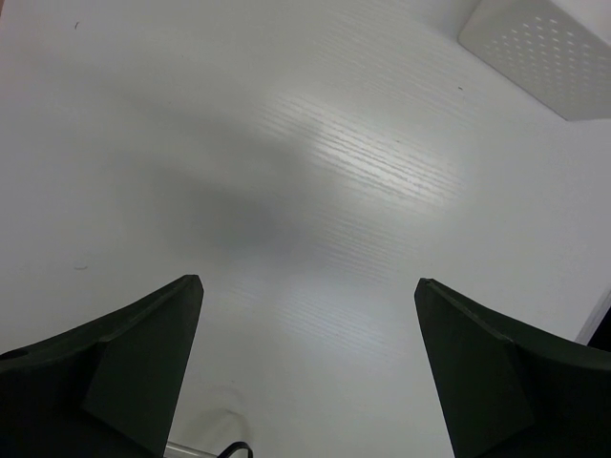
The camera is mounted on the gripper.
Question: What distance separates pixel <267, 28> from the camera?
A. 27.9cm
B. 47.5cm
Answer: A

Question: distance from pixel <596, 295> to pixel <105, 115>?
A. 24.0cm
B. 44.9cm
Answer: B

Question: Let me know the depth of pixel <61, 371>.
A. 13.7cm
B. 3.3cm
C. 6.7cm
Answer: C

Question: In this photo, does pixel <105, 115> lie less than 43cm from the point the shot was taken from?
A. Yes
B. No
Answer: A

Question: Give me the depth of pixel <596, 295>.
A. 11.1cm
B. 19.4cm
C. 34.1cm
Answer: C

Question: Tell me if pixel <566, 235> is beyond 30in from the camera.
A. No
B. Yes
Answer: A

